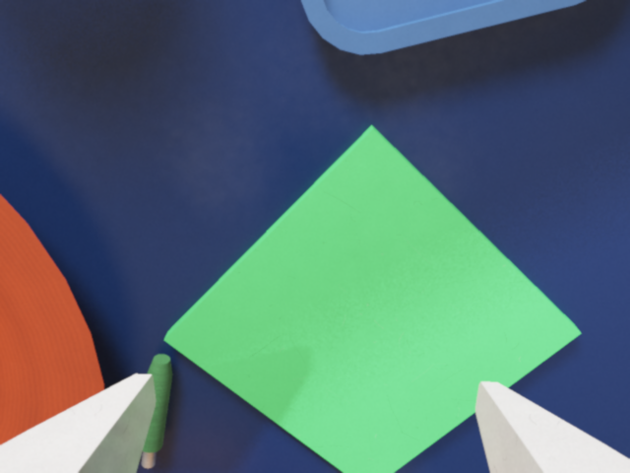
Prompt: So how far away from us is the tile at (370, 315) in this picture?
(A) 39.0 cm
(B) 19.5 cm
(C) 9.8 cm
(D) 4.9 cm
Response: B

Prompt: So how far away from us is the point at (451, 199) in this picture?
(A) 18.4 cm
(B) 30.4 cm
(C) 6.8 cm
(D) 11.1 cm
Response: A

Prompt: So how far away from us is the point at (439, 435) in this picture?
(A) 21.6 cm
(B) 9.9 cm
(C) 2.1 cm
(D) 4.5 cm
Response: A

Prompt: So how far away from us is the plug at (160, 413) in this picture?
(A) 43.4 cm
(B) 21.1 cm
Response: B

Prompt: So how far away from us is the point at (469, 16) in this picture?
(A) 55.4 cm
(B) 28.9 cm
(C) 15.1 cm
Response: C

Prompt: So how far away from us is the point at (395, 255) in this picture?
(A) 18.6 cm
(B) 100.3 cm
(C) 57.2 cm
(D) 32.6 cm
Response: A

